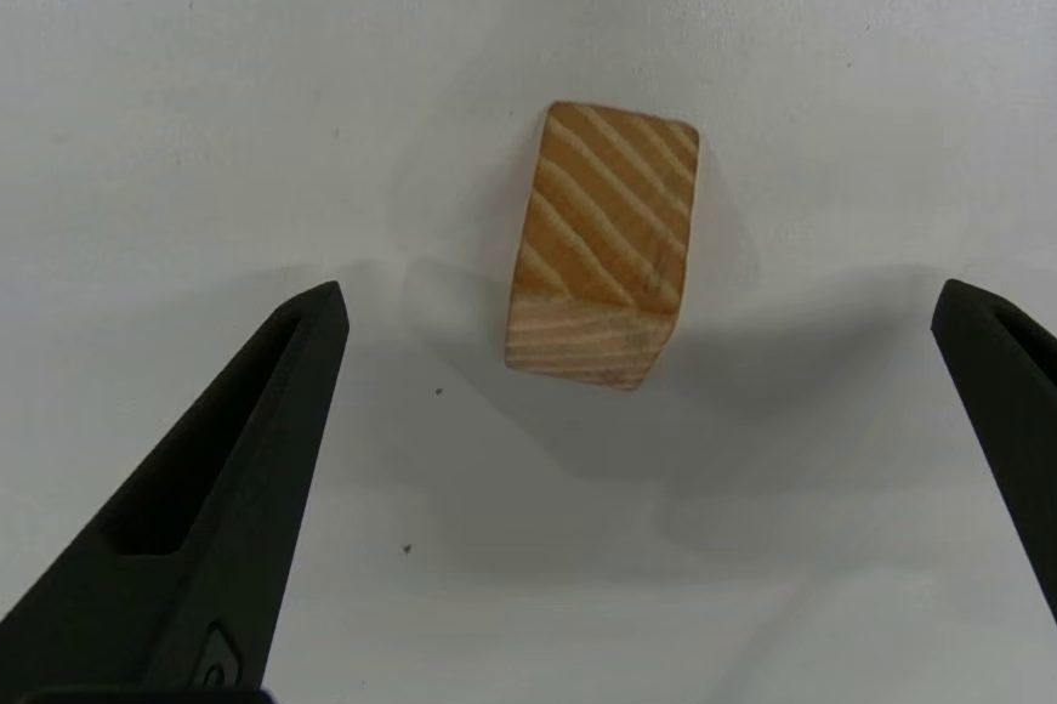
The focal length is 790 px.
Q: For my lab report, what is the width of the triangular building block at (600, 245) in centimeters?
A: 2.6
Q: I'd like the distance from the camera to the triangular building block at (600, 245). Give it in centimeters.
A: 11.9
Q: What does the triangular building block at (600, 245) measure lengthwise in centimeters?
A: 4.7
